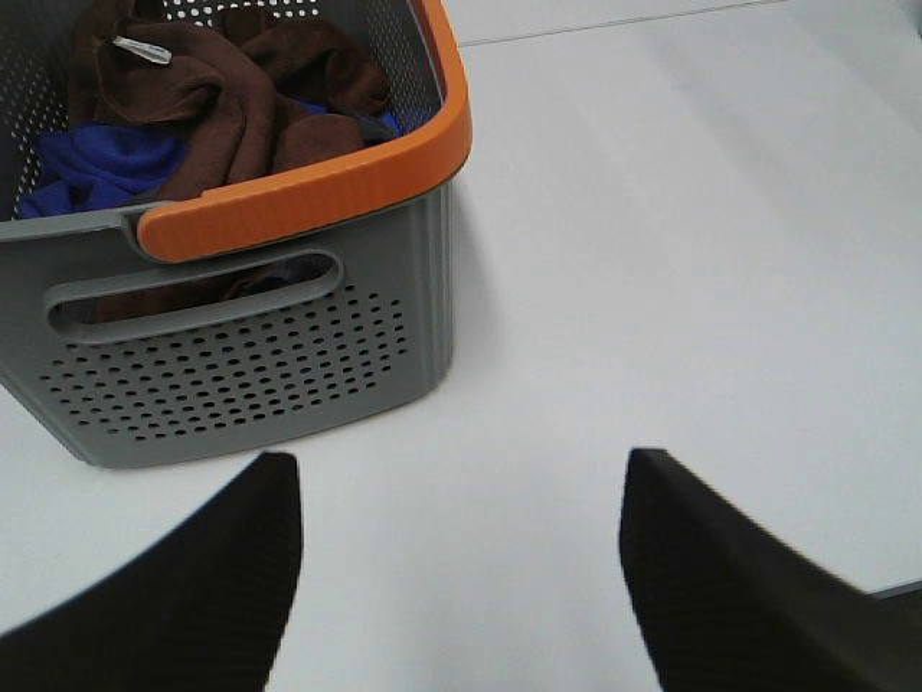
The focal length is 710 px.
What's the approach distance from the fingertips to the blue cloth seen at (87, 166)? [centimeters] 35.5 cm from the fingertips.
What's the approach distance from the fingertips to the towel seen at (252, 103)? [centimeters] 36.6 cm from the fingertips.
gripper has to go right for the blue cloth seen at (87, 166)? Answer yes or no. No.
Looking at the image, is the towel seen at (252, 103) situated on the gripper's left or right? It's left for the towel seen at (252, 103).
